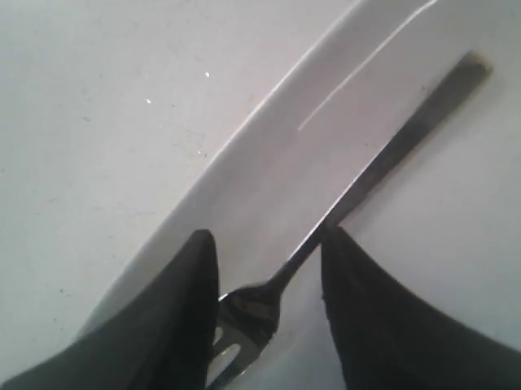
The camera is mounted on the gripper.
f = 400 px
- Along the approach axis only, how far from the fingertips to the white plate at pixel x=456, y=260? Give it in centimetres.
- 2.2 centimetres
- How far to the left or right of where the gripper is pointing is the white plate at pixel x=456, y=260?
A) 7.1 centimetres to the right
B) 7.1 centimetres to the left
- A) 7.1 centimetres to the right
